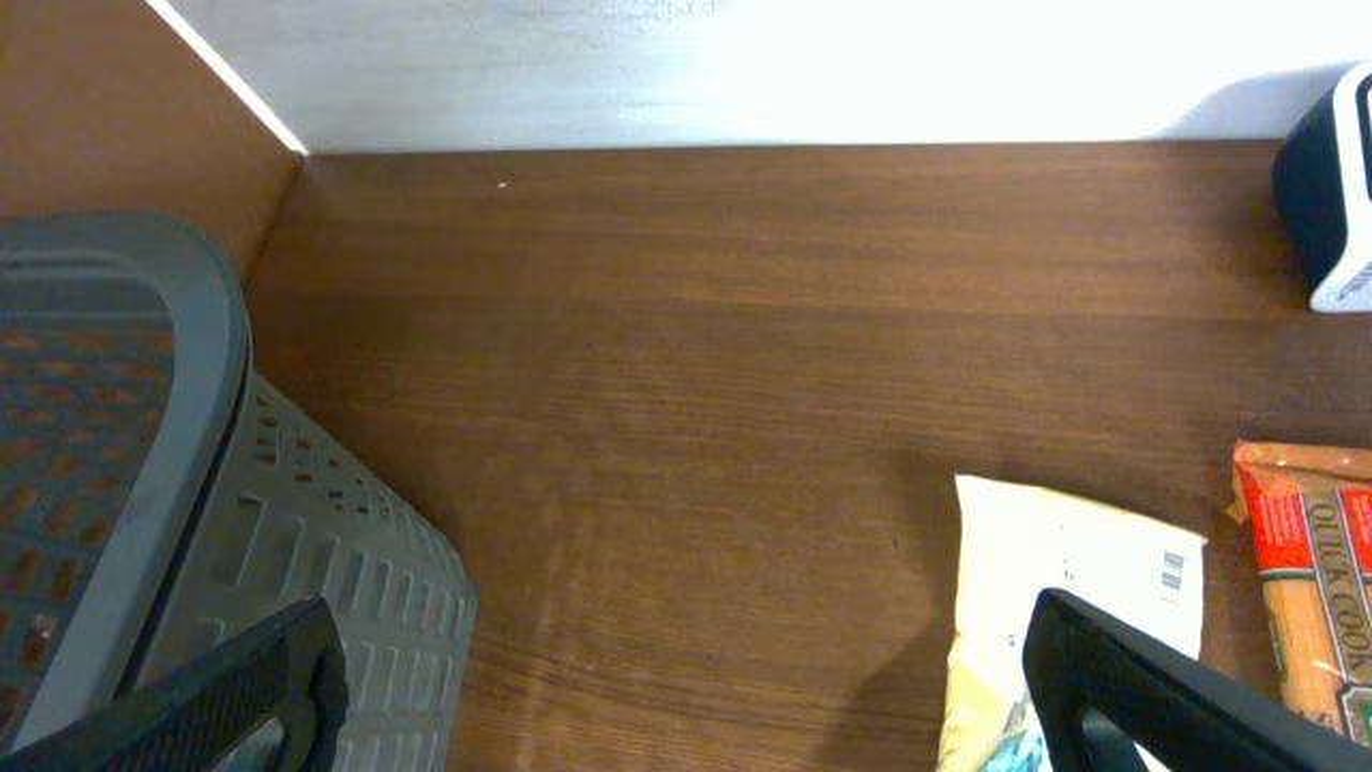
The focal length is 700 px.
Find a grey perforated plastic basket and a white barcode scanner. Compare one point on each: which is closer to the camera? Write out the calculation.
Grey perforated plastic basket: pixel (144, 565), depth ≈ 15.6 cm
White barcode scanner: pixel (1321, 170), depth ≈ 40.6 cm
Comparison: 15.6 < 40.6
Answer: grey perforated plastic basket
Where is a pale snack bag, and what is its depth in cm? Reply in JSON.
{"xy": [1045, 539], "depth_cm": 35.0}
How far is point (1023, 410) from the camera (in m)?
0.434
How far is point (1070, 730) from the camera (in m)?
0.083
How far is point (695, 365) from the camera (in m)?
0.486
